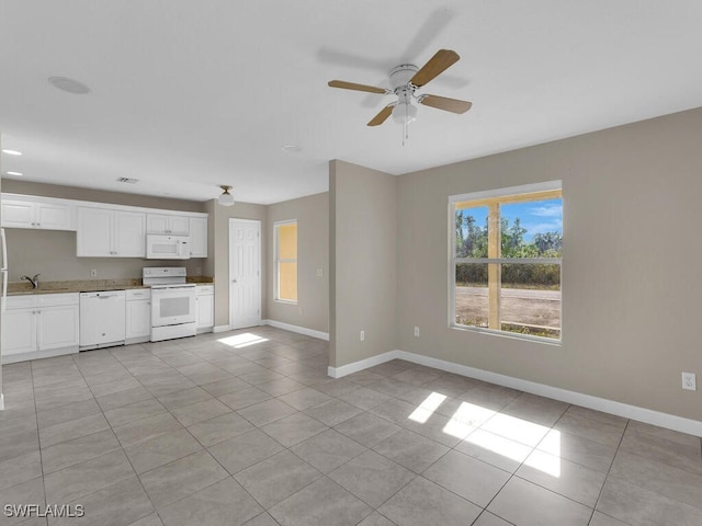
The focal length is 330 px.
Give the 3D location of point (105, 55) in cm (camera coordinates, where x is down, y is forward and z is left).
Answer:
(-121, 194, 142)

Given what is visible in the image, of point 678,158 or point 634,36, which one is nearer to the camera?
point 634,36

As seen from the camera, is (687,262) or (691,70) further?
(687,262)

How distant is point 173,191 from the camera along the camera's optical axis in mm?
5754

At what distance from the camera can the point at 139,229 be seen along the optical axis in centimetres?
580

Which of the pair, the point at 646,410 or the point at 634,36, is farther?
the point at 646,410

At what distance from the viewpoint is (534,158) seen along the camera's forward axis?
3.46m

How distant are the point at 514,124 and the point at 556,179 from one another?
81 cm

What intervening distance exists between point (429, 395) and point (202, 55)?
134 inches

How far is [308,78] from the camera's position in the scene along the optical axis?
2.19 m

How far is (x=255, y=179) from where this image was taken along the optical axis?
16.1ft

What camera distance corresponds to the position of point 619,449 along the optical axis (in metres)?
2.43

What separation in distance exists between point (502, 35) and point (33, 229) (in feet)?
21.4

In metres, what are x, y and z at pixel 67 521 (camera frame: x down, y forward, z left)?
(1.38, 1.78, 1.51)

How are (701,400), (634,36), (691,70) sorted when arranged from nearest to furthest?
(634,36) < (691,70) < (701,400)

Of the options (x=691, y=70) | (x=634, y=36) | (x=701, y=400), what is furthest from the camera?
(x=701, y=400)

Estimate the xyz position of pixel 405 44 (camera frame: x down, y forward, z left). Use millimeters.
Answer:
(-1208, 1842, -300)

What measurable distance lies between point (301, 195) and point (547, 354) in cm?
457

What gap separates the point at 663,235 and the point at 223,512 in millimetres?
3791

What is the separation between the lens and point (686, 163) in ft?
8.80

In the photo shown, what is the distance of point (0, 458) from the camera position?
2.33 m

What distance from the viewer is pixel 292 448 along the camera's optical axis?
247cm

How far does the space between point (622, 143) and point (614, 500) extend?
2791 millimetres
